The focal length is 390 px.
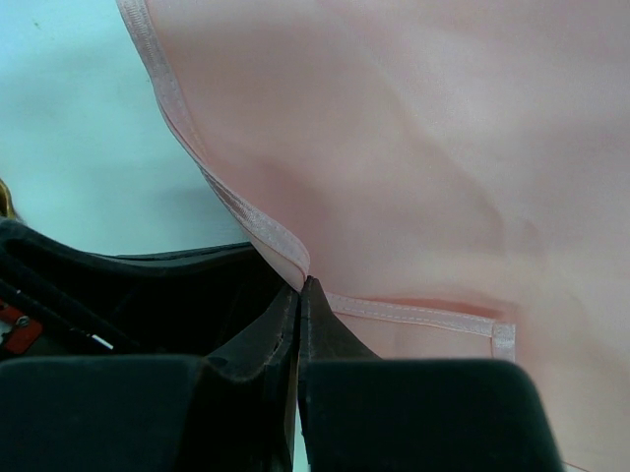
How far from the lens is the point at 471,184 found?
155 mm

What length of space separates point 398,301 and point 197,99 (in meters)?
0.132

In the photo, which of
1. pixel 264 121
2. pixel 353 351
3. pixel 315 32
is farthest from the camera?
pixel 264 121

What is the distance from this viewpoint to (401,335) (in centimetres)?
18.9

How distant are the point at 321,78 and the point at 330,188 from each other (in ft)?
0.152

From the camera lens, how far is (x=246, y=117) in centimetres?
17.5

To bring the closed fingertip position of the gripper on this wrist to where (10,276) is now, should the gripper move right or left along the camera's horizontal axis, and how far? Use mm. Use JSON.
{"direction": "left", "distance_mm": 61}

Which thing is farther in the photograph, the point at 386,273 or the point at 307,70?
the point at 386,273

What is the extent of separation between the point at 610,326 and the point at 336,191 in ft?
0.428

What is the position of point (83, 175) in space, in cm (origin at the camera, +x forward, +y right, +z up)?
(21.4, -12.9, 3.5)

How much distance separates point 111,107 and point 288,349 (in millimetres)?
168

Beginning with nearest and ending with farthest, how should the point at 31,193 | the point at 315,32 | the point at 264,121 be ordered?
the point at 315,32, the point at 264,121, the point at 31,193

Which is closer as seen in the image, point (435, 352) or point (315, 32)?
point (315, 32)

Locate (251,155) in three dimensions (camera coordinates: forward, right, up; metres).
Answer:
(0.180, -0.030, 0.038)

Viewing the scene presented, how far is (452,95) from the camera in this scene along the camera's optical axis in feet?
0.476

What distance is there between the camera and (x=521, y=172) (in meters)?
0.148

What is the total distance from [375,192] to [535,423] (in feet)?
0.467

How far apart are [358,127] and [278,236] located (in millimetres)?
58

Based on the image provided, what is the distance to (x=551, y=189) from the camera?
147 millimetres

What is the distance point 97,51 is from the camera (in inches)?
7.07

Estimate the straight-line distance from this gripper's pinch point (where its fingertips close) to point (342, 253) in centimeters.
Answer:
3.9

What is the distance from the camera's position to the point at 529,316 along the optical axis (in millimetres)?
171

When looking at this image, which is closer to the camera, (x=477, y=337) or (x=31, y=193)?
(x=477, y=337)

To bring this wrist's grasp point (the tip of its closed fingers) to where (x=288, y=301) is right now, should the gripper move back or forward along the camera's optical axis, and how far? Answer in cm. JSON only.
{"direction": "back", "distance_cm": 3.1}

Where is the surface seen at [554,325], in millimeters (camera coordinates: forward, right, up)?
(170, 105, -38)

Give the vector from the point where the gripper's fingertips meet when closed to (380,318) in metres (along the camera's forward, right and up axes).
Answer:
(0.040, 0.036, -0.019)

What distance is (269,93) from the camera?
0.553 ft
